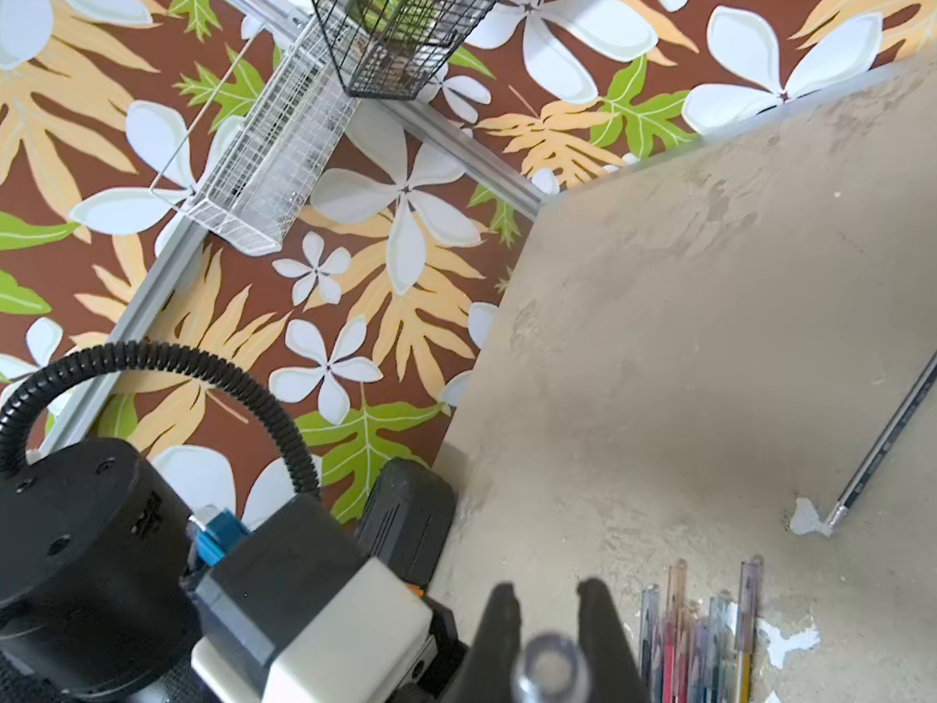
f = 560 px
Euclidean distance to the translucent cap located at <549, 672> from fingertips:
28 millimetres
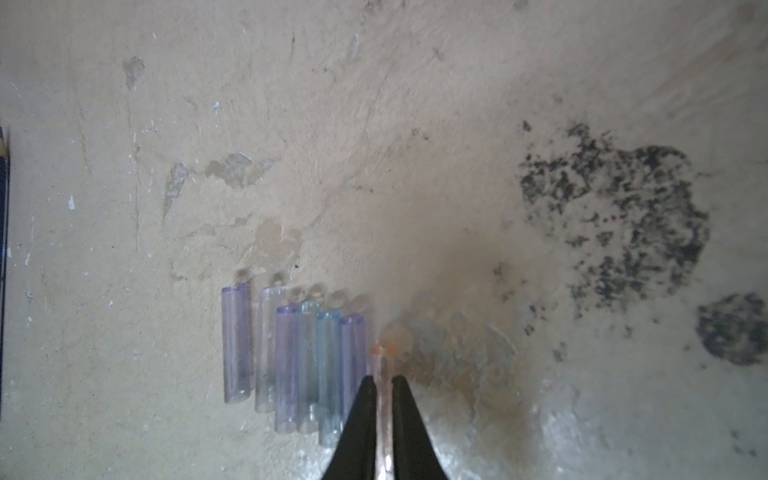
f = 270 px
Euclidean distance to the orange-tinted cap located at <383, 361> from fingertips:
12 millimetres
